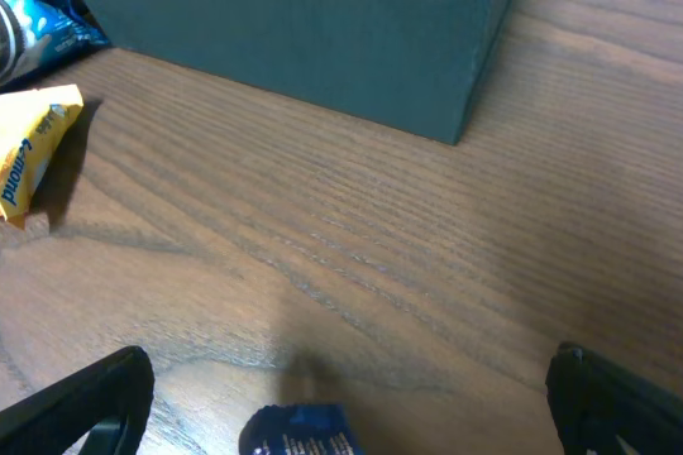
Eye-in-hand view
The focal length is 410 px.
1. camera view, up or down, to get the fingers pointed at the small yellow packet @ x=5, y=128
up
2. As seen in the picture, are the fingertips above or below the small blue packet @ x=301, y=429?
above
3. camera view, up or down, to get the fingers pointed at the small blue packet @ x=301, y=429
down
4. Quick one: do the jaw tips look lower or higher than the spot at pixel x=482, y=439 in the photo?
higher
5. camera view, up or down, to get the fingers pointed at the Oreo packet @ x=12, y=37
up
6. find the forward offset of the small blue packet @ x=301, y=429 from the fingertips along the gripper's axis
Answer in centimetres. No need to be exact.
1
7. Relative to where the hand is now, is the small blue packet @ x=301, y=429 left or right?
left
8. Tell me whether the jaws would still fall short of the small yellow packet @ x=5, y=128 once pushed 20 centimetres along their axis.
no
